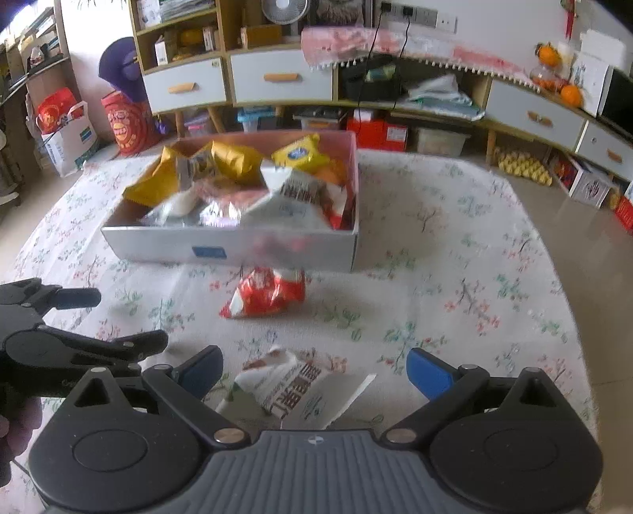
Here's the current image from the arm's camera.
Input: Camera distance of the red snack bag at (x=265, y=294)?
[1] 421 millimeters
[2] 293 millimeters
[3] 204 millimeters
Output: 3
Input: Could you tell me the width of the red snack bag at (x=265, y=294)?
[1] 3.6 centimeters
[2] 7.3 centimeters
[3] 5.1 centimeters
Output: 1
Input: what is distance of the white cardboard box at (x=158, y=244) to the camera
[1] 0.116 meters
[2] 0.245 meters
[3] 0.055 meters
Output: 2
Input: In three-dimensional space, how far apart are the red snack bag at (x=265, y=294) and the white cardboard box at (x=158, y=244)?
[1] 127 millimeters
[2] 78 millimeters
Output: 1
